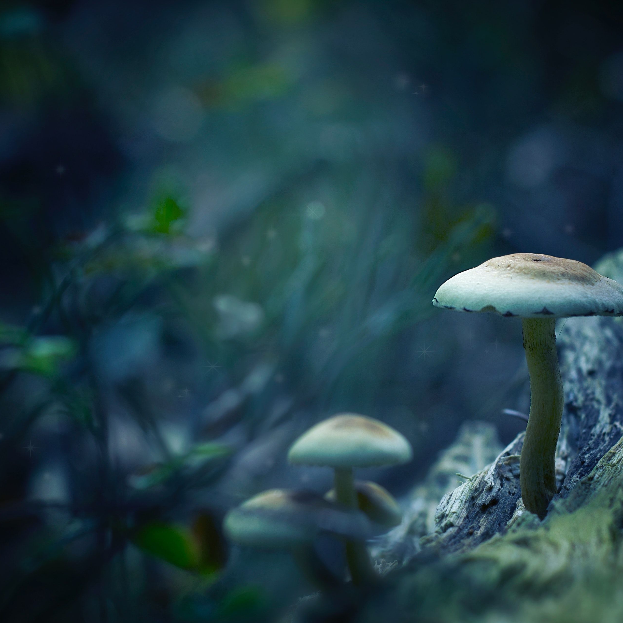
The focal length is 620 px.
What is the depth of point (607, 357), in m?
0.216
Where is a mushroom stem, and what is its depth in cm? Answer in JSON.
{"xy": [540, 416], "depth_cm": 15.1}
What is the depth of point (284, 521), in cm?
12.7
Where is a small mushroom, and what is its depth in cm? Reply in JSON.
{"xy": [538, 314], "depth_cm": 12.3}
